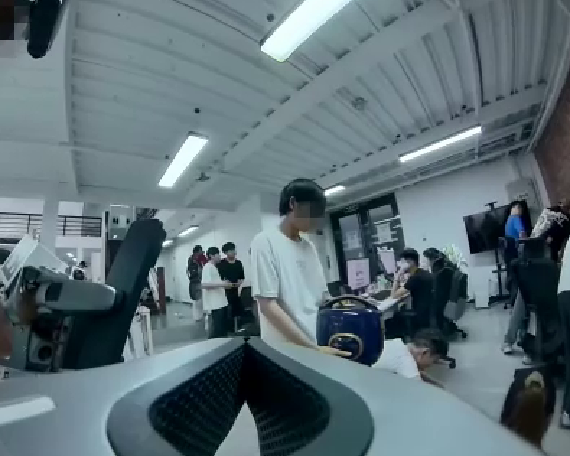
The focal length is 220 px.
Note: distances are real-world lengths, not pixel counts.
Judging from the image, how far is the spot at pixel 269,220 from the spot at pixel 295,137?

1.97 m

Estimate how far from the lens the spot at pixel 295,137 is.

2.85 m

Checking: how far is the spot at pixel 352,207 from my camera right now?

5.24 m

distance camera the spot at pixel 381,279

2.75 m

How far is the spot at pixel 269,119 to the spot at pixel 381,279?

2.39 m

Where along the depth axis is the spot at pixel 325,162, counting from the camera?

3.68 m

I'm wondering how far the spot at pixel 352,207 is from the spot at pixel 325,162.

1.92 m

